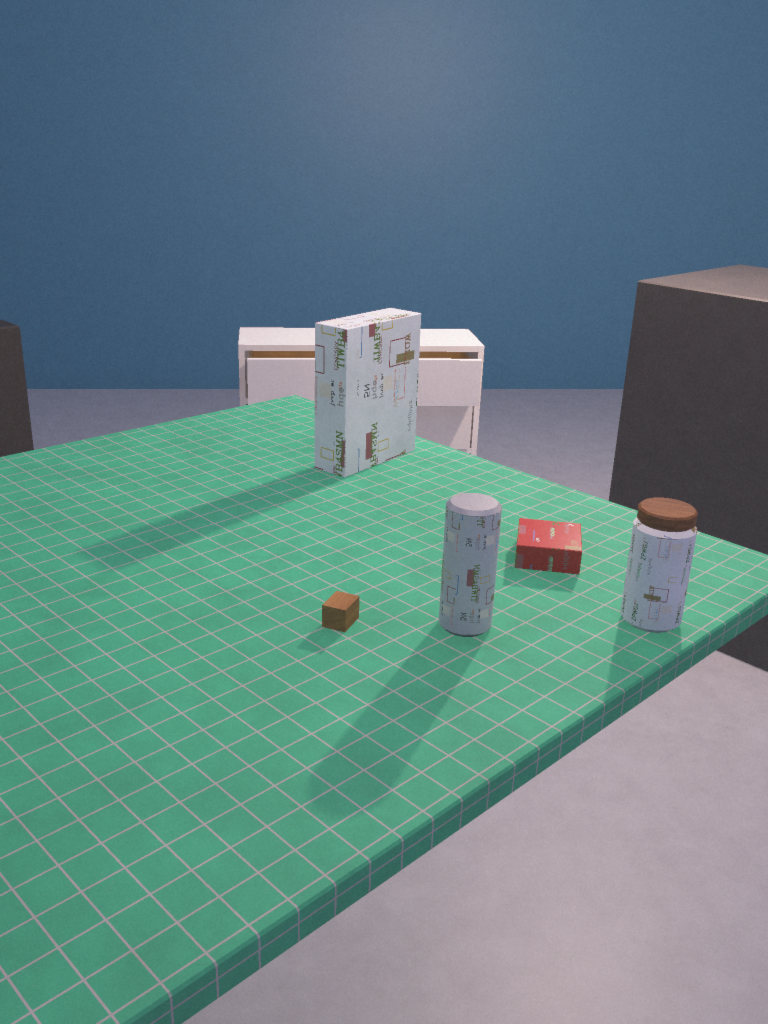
**Question:** Tell me which of pixel <618, 565> and the block at pixel <340, 611> is more distant from the lens.
**Answer:** pixel <618, 565>

**Question:** Which is nearest the camera out of pixel <570, 497> and the can at pixel <469, 564>?
**Answer:** can at pixel <469, 564>

**Question:** What is the depth separation between the jar at pixel <659, 564> and pixel <765, 980>, the farther of the two? In metres, please. Digits only.
**Answer:** 0.546

**Question:** Please identify which of the box at pixel <549, 546> and pixel <375, 384> is nearest the camera.
**Answer:** box at pixel <549, 546>

**Question:** Can you tell how far pixel <431, 396> is from the camera? In metres, please. Digits only.
**Answer:** 2.328

